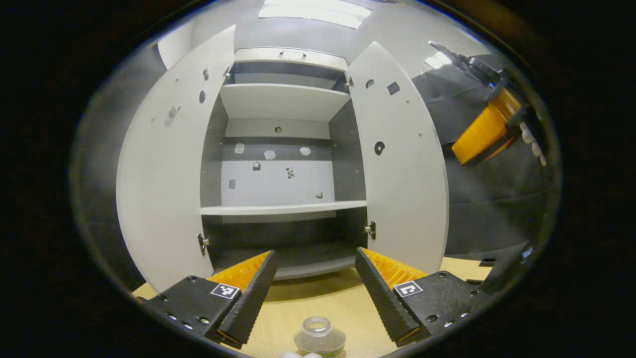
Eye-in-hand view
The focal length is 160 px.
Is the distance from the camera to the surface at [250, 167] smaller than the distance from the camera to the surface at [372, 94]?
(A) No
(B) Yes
A
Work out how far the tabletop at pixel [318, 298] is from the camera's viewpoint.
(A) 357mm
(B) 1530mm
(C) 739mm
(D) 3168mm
A
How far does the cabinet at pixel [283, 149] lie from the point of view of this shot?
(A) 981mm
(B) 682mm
B
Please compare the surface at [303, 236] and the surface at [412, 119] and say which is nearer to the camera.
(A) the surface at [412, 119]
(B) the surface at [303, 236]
A
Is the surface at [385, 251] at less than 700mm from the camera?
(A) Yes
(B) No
A
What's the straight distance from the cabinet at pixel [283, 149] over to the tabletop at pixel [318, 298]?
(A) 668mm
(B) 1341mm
A
